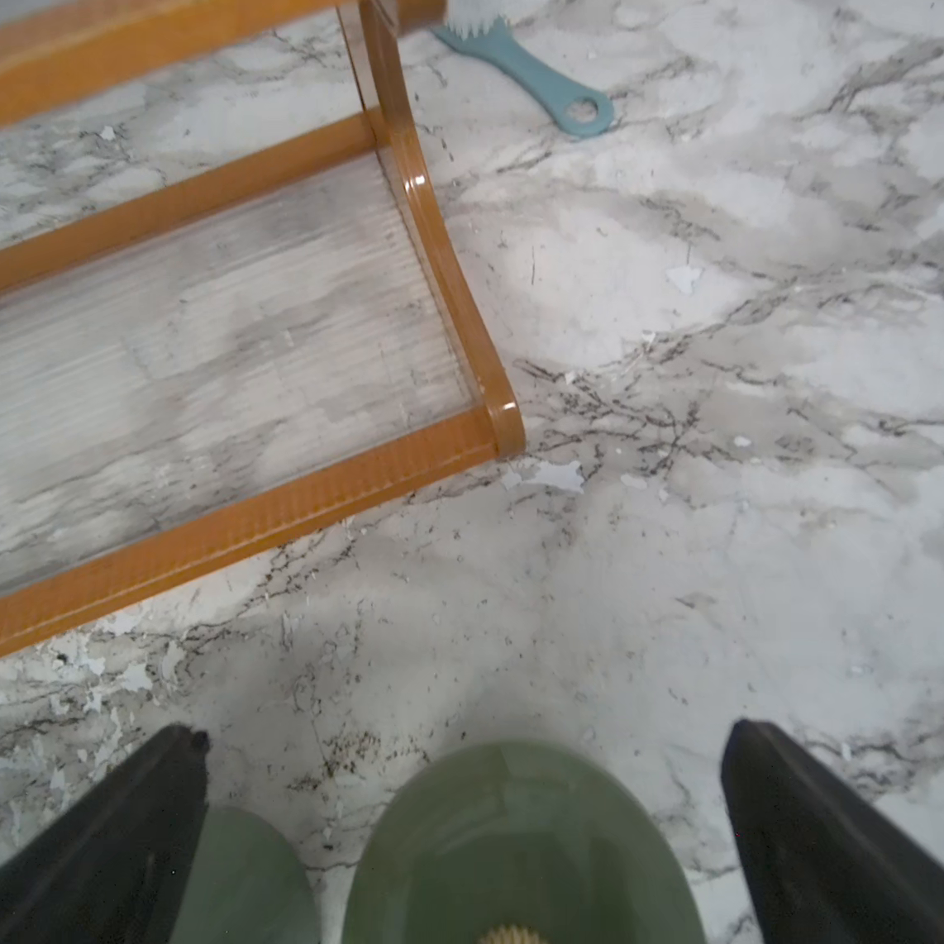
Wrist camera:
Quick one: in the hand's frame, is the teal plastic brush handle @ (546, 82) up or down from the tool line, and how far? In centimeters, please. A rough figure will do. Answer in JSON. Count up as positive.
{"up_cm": 12}
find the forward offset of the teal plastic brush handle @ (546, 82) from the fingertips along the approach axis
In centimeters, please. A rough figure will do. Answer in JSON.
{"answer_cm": 29}
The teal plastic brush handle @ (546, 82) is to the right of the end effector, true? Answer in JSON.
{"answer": true}
